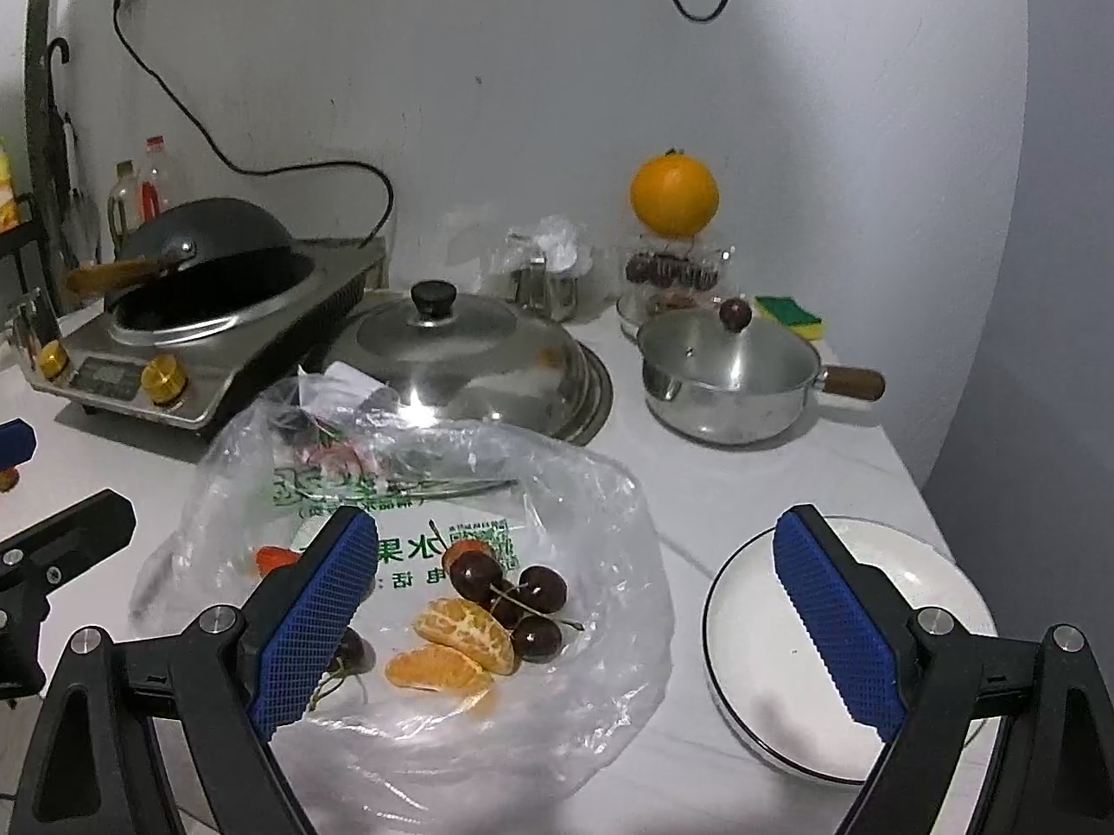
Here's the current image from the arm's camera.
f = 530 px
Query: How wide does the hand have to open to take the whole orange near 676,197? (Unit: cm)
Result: 9.1
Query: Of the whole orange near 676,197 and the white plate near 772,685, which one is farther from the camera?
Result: whole orange
